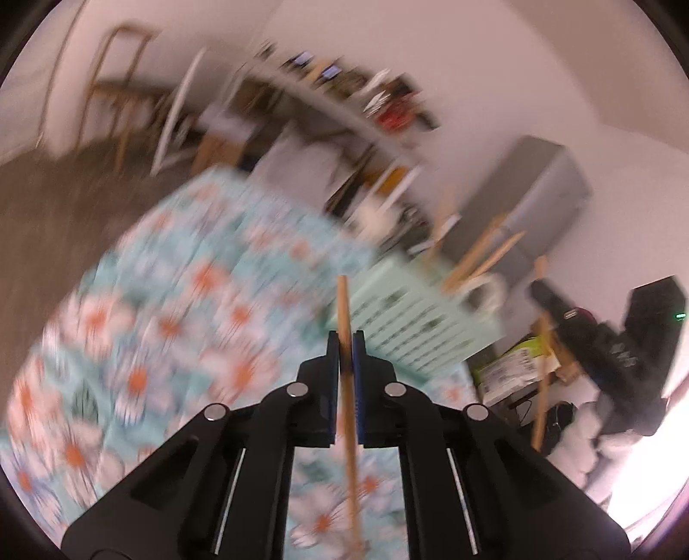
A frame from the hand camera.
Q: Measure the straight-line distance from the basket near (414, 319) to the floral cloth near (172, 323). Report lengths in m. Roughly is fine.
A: 0.24
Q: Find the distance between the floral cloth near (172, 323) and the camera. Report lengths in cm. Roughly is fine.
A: 18
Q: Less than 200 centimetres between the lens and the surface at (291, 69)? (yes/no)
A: Yes.
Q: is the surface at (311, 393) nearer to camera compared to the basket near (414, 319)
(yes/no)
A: Yes.
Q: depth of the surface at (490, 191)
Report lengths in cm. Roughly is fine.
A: 198
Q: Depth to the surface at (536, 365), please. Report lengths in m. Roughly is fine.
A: 1.18
